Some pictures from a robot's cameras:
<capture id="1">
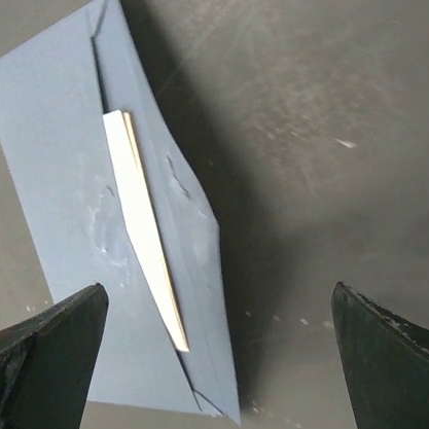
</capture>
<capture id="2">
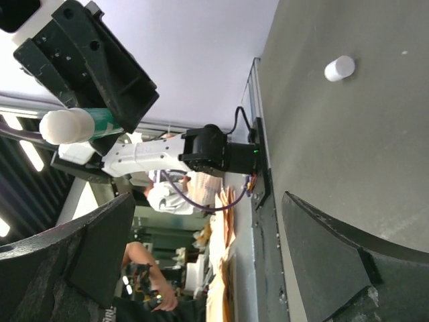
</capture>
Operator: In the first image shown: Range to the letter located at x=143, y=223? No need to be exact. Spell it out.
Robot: Twenty-one centimetres
